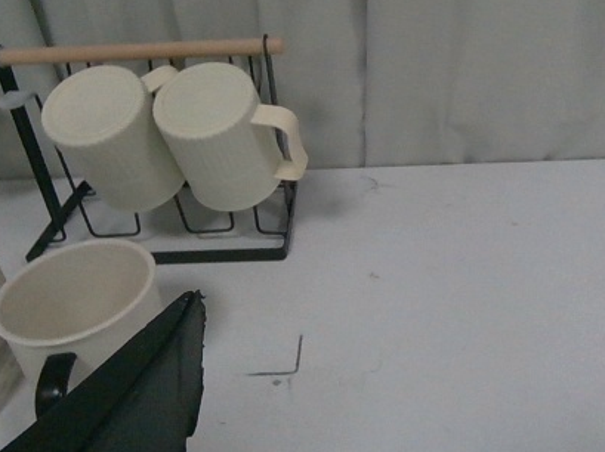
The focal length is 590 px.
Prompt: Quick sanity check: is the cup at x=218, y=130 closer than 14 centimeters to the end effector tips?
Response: Nope.

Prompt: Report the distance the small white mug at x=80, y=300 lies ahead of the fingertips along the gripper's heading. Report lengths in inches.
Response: Roughly 9.1 inches ahead of the tips.

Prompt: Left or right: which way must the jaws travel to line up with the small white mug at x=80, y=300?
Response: Left, that's it.

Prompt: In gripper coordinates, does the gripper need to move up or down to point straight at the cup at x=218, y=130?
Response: Shift down.

